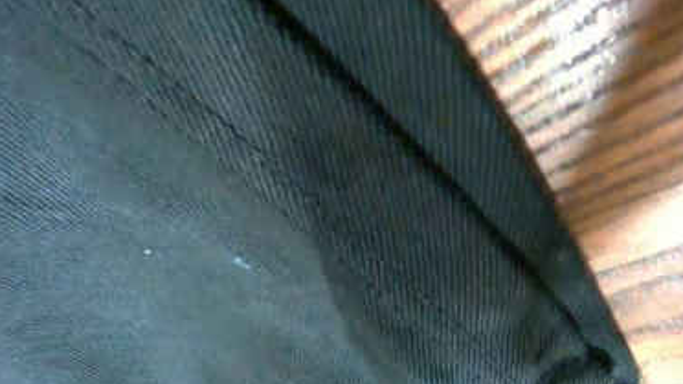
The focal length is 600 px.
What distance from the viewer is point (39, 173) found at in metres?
0.104

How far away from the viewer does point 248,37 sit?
67 millimetres

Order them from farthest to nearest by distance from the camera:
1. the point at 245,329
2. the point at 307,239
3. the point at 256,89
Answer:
1. the point at 245,329
2. the point at 307,239
3. the point at 256,89

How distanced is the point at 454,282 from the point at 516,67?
0.133 ft

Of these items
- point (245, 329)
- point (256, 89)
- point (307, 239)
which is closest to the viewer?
point (256, 89)

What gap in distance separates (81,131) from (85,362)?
0.084 m

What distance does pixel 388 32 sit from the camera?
0.061 m

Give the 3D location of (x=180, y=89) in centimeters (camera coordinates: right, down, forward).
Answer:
(-1.9, -1.3, 7.7)

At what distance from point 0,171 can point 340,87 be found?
0.220 ft

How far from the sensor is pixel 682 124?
0.060 m

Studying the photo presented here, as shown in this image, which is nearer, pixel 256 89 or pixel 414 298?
pixel 256 89

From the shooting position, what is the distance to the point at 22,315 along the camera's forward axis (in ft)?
0.460

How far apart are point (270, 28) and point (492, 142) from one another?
2.8 centimetres

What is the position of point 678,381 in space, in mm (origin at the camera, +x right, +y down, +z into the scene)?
(64, 36, 104)

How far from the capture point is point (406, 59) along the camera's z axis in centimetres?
6.3

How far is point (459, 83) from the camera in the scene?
0.063m

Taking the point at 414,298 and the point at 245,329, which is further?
the point at 245,329

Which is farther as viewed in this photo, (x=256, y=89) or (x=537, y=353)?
(x=537, y=353)

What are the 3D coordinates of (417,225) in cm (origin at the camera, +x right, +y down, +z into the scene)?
(1.1, 0.5, 8.4)

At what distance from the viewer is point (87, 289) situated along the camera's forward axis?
0.426 feet

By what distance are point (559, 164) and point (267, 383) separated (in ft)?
0.314

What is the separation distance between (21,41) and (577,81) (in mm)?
67

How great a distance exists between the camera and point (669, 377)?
0.341 feet
